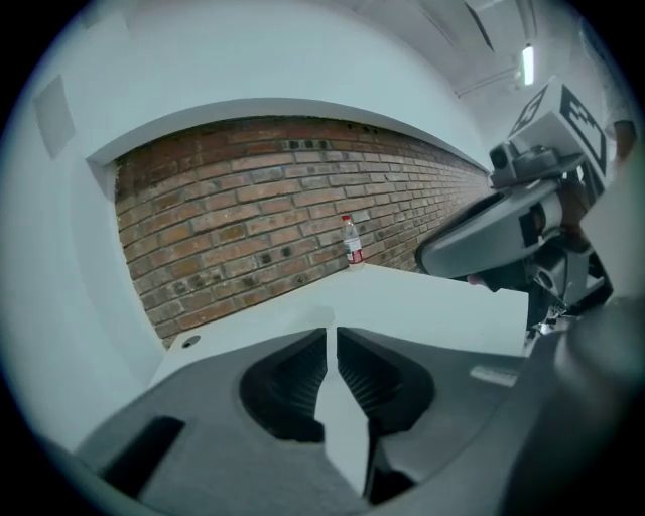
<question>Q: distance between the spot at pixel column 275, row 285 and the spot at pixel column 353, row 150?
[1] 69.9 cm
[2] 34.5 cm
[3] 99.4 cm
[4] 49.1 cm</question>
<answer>[1] 69.9 cm</answer>
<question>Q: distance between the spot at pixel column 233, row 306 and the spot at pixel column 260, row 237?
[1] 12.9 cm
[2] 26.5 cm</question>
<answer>[2] 26.5 cm</answer>
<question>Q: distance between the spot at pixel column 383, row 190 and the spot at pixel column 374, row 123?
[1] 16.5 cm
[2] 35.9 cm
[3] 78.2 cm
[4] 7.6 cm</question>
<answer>[2] 35.9 cm</answer>
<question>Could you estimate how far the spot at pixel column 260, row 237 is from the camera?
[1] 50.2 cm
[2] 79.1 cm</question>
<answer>[1] 50.2 cm</answer>
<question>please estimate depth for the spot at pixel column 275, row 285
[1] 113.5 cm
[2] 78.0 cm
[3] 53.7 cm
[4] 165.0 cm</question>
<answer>[3] 53.7 cm</answer>
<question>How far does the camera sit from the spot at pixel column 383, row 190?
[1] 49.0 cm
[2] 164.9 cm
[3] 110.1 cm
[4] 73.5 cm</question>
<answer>[4] 73.5 cm</answer>
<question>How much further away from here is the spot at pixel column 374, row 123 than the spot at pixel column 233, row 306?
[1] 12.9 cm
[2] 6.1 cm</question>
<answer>[1] 12.9 cm</answer>
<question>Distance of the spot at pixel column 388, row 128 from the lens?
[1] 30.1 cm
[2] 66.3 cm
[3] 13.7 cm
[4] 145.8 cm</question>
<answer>[2] 66.3 cm</answer>
